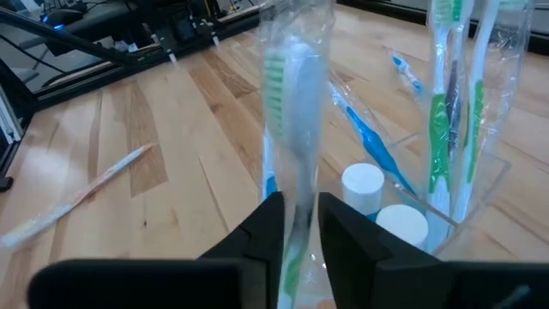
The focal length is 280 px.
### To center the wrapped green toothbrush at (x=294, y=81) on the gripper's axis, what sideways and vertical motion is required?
Left 0.4 centimetres, up 4.7 centimetres.

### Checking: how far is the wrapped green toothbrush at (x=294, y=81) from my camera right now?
About 8.6 centimetres.

